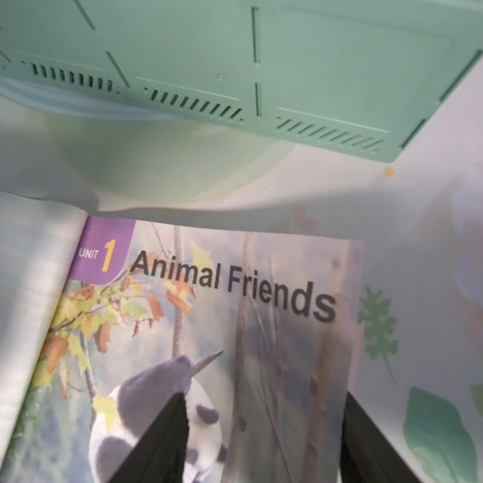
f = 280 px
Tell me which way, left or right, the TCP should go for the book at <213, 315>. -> Left
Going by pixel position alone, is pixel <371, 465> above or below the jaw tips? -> Below
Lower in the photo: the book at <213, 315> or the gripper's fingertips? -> The gripper's fingertips
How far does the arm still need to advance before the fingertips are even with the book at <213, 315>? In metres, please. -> 0.054 metres
